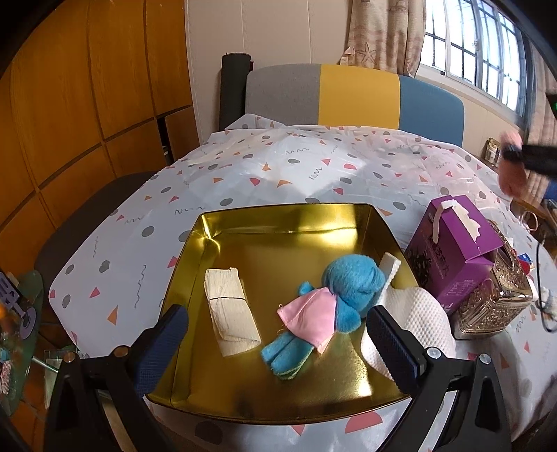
<question>How far away from the viewer does the surface at column 353, row 268 sit?</question>
<answer>20.0 cm</answer>
<question>How far does the surface at column 392, row 83 lie from the point of view of this shot?</question>
<answer>65.9 cm</answer>
<question>Report the point-to-point distance between the surface at column 308, row 211 and the surface at column 272, row 77.</question>
<answer>90.5 cm</answer>
<question>Are the camera and the surface at column 182, row 156 separated by more than 70 cm?</question>
<answer>yes</answer>
<question>what depth is the surface at column 172, row 318 at</question>
<answer>8.8 cm</answer>
<question>what is distance of the surface at column 135, row 125 to the camera</question>
<answer>79.1 cm</answer>
<question>Camera distance of the surface at column 272, row 77?</question>
<answer>81.2 cm</answer>
